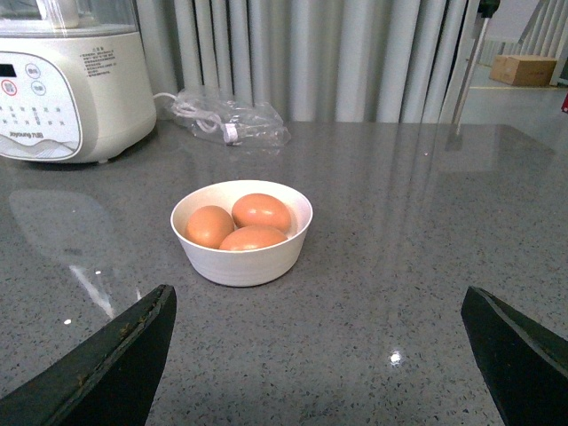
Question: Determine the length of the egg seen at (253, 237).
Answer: 4.7 cm.

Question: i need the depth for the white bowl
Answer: 26.5 cm.

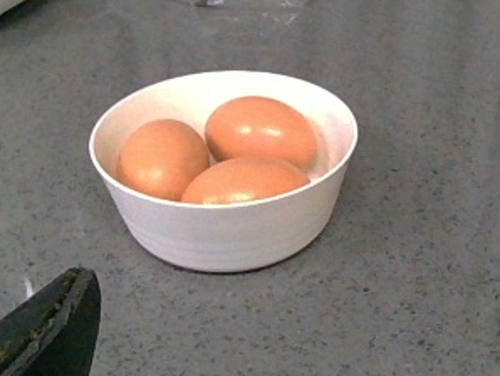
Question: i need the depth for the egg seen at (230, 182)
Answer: 27.2 cm.

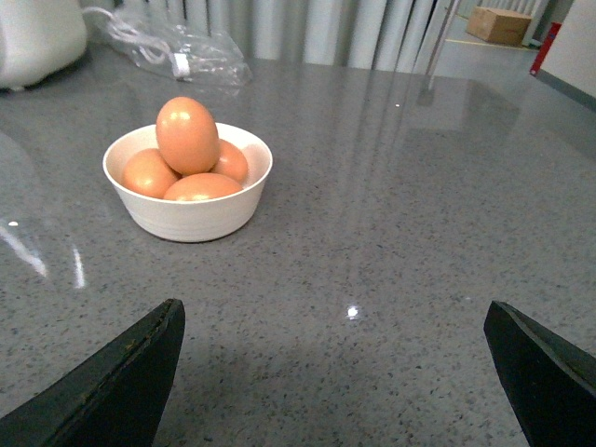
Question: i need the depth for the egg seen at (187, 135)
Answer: 24.7 cm.

